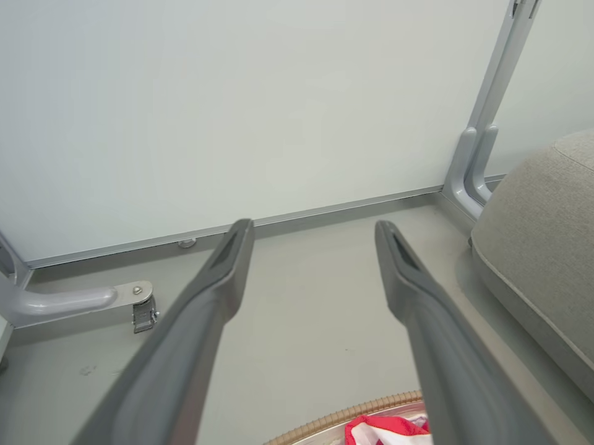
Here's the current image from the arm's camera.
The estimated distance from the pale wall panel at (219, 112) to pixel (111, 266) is 421 mm.
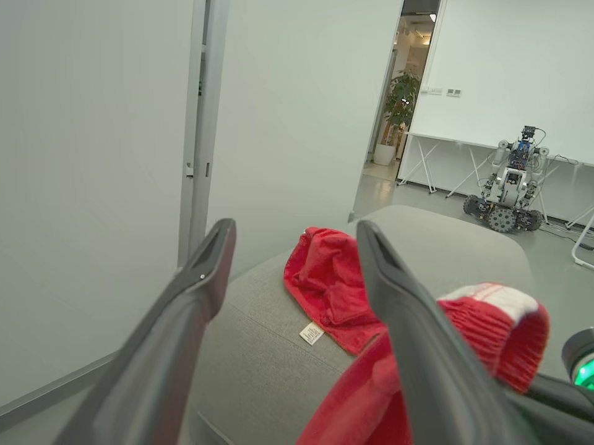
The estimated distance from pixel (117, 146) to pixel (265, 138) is 414 mm.
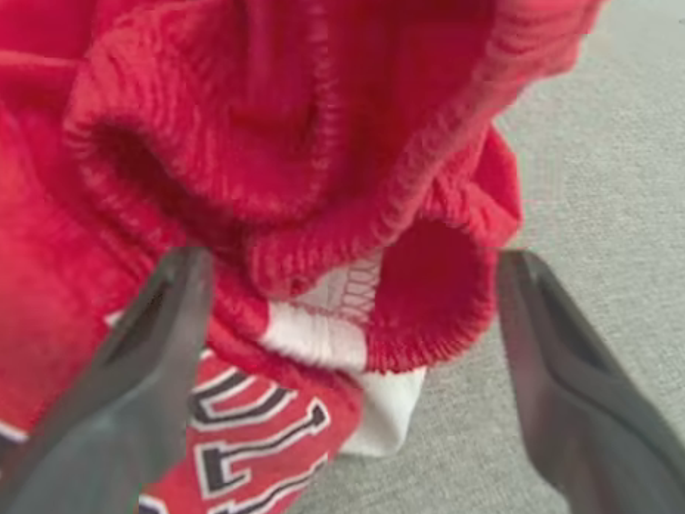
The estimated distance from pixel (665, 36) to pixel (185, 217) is 432 mm.
